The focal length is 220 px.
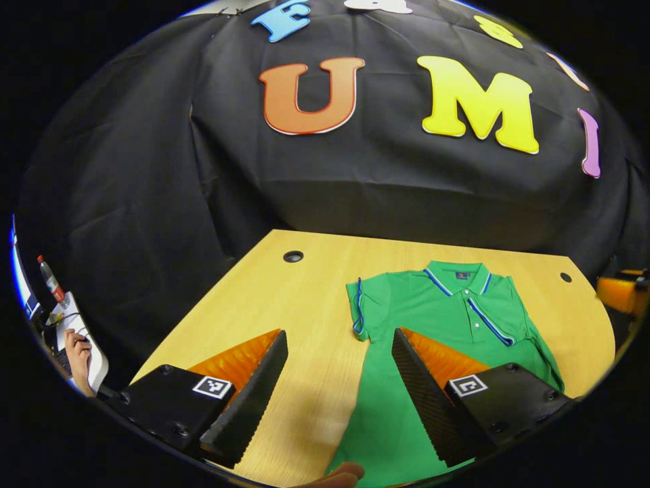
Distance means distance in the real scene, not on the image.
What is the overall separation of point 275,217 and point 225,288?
30.3cm

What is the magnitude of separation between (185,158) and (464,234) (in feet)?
2.798

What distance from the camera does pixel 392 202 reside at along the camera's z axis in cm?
51.8

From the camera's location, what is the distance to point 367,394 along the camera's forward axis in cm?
21.6

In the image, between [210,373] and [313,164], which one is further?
[313,164]

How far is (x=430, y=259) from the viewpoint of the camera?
0.484 metres

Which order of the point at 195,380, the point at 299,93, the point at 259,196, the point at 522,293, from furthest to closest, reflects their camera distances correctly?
1. the point at 259,196
2. the point at 299,93
3. the point at 522,293
4. the point at 195,380

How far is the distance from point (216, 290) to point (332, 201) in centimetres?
38.2

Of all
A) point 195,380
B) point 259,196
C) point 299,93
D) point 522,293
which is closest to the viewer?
point 195,380

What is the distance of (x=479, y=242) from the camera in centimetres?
49.5

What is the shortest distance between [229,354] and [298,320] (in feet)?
0.847

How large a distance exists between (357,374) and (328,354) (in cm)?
5.6

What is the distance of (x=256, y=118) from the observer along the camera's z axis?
20.04 inches

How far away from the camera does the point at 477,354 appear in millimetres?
230

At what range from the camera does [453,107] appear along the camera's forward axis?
0.353 m

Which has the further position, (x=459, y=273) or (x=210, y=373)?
(x=459, y=273)

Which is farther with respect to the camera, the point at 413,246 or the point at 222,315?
the point at 413,246

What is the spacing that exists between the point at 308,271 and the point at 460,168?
458 millimetres

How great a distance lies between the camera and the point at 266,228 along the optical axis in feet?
2.235

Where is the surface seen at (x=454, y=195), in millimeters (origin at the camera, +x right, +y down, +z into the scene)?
(318, -140, 455)

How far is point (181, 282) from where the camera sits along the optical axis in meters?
0.612

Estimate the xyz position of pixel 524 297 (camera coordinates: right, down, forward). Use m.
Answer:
(0.436, 0.132, 0.310)

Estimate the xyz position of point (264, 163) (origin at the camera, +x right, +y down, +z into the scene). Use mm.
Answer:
(-176, -260, 565)
